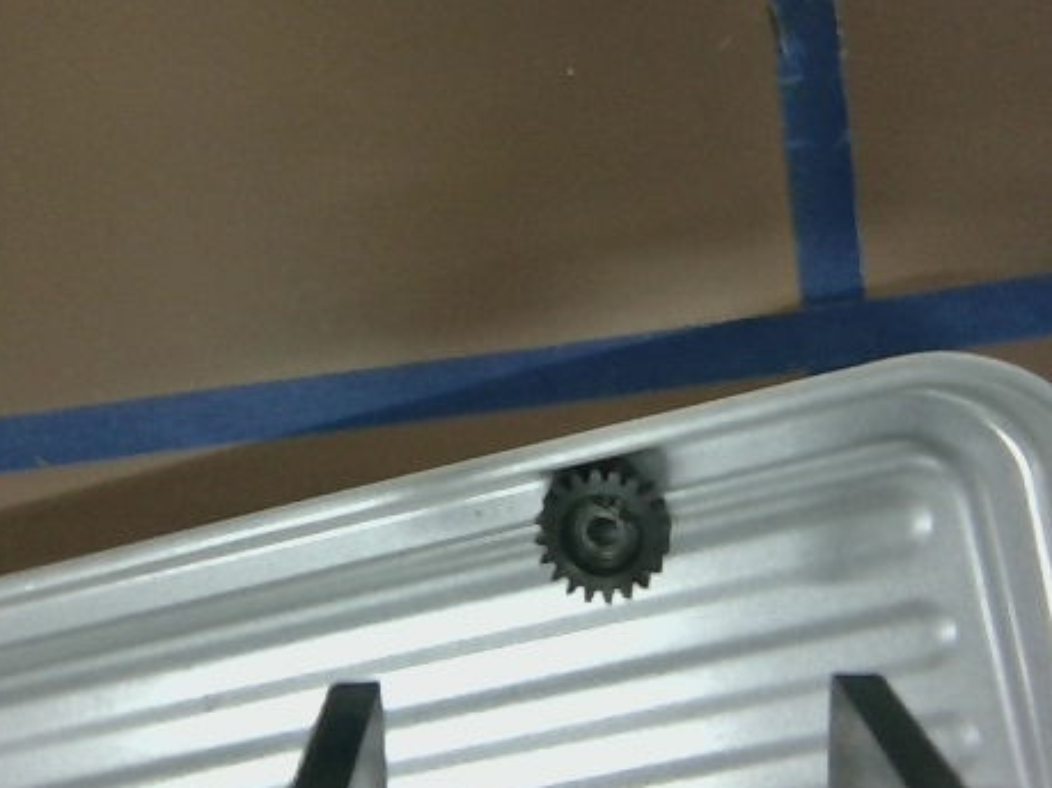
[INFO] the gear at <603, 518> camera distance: 17.2 centimetres
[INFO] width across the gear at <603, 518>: 2.1 centimetres
